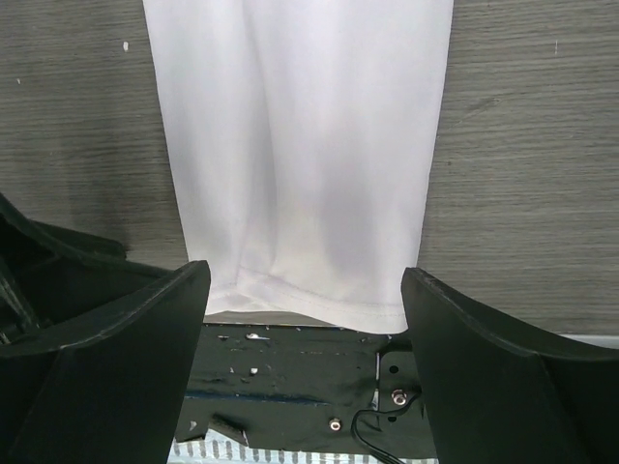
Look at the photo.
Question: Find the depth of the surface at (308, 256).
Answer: Roughly 24.0 cm from the viewpoint.

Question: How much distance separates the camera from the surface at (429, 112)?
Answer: Its depth is about 22.2 cm.

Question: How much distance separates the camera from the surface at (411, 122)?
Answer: About 22.6 cm from the camera.

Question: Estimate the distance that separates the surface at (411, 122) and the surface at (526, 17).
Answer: Roughly 8.2 cm.

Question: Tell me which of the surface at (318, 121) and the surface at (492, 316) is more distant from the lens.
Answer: The farther one is the surface at (318, 121).

